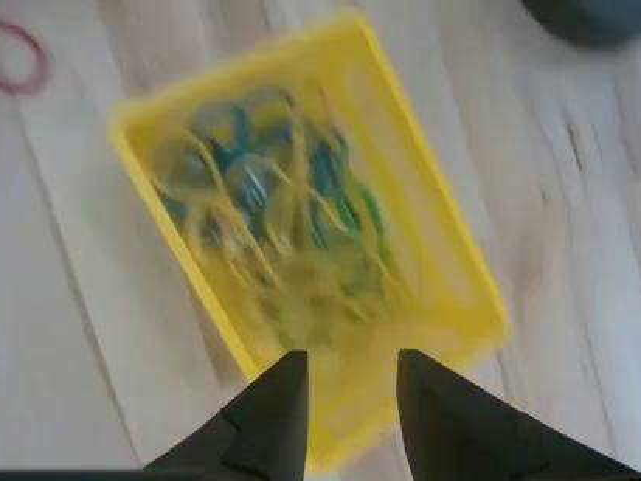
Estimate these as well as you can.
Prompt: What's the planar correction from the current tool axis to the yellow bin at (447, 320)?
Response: To line the gripper up with the yellow bin at (447, 320) in its own frame, it should move 2 in right and 2 in down.

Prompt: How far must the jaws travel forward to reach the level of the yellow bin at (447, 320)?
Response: Along where the gripper points, the separation between its tips and the yellow bin at (447, 320) is 5 in.

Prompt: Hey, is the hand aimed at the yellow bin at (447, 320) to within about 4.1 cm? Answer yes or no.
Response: No

